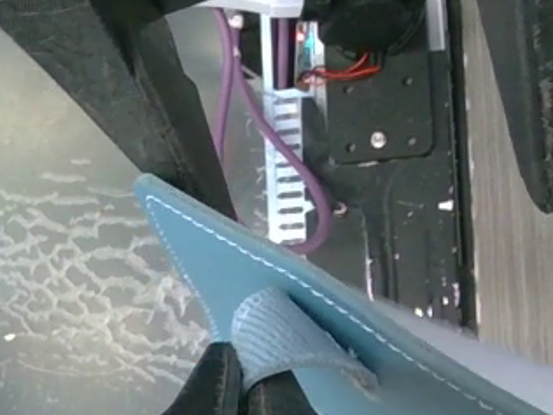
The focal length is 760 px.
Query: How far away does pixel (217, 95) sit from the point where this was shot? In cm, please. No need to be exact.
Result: about 56 centimeters
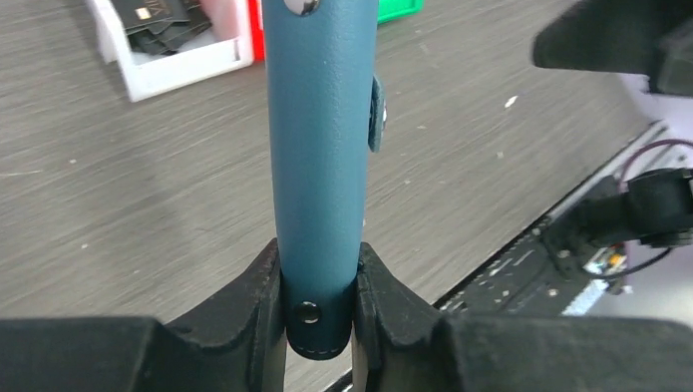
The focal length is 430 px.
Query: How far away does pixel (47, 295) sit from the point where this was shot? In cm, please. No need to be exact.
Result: about 32 centimeters
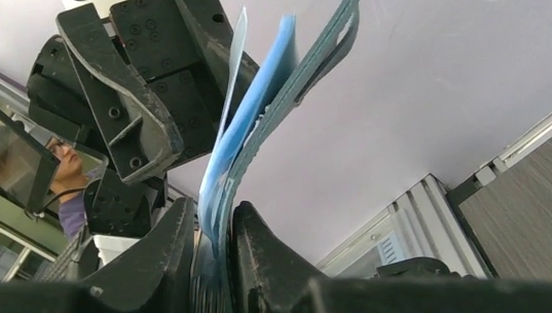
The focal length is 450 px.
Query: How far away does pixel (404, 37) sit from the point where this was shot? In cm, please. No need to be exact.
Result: about 63 centimeters
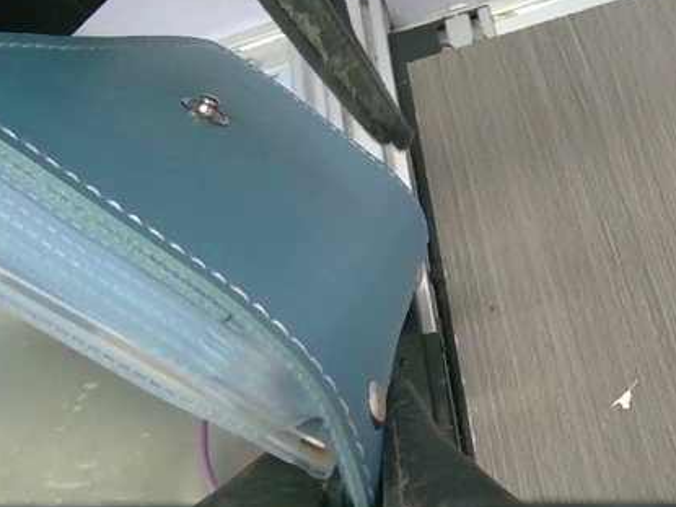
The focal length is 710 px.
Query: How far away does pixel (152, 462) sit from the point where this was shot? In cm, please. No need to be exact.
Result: about 52 centimeters
